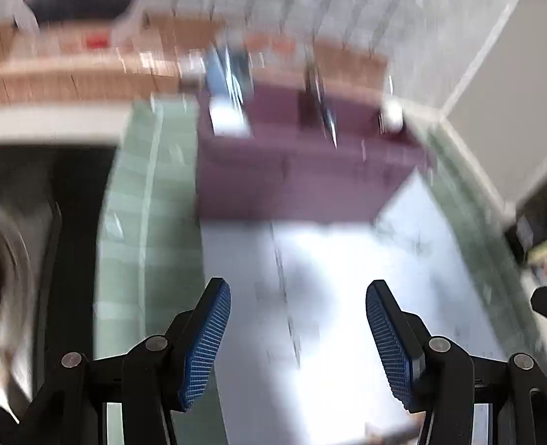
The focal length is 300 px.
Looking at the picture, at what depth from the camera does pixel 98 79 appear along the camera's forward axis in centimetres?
28.1

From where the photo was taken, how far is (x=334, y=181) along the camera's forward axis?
0.227m

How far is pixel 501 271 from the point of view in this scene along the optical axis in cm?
30.8

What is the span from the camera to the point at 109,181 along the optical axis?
24.0 cm

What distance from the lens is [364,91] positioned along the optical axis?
0.374m

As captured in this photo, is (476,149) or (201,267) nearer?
(201,267)

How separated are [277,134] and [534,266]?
1.369 feet

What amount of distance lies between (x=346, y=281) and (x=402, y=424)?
139mm

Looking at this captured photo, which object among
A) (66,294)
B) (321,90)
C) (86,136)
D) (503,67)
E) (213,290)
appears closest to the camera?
(213,290)

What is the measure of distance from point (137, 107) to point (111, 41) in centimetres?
8.7

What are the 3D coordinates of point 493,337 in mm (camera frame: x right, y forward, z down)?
(248, 262, 137)

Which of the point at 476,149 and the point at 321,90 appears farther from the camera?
the point at 476,149

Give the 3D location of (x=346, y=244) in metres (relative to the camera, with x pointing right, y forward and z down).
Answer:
(0.070, 0.285, 0.021)

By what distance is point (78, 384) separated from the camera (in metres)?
0.057

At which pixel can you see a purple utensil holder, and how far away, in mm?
[295, 162], 202 mm

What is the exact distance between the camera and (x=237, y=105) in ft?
0.646

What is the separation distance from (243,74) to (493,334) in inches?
14.45

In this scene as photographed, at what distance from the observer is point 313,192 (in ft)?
0.773
